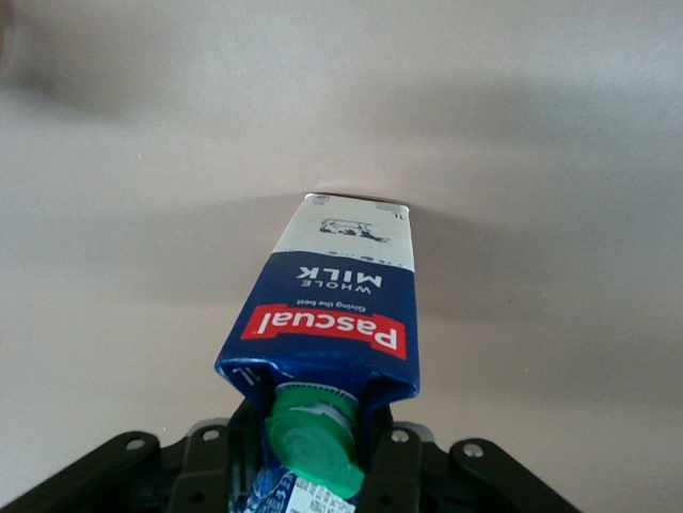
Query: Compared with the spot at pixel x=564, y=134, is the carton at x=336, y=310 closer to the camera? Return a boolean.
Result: True
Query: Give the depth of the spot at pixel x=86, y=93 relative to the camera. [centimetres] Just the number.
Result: 28.3
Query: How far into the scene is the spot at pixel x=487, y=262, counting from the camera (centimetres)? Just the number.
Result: 31.4
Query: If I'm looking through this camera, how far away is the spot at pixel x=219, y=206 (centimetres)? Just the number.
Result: 30.9
